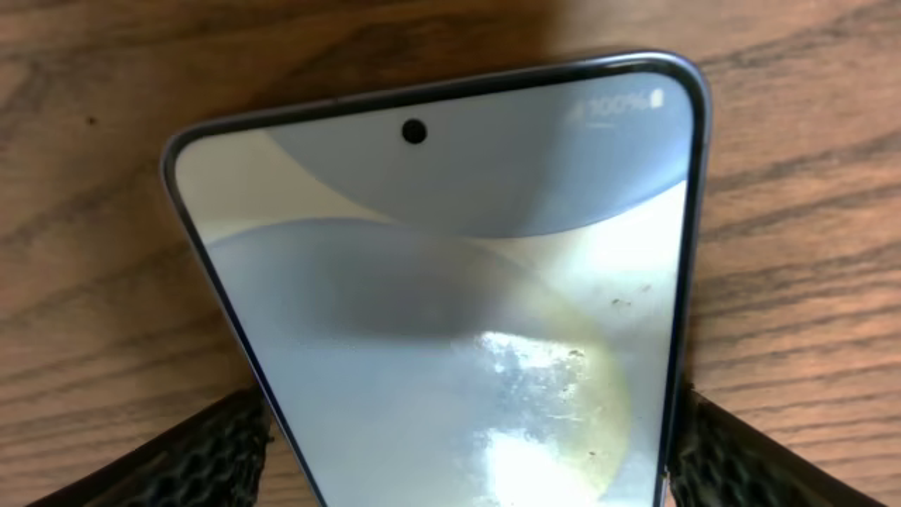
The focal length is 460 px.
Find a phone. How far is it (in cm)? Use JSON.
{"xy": [442, 226], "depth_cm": 7.0}
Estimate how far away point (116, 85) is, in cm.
6.6
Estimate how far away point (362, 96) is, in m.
0.07
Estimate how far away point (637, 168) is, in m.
0.07
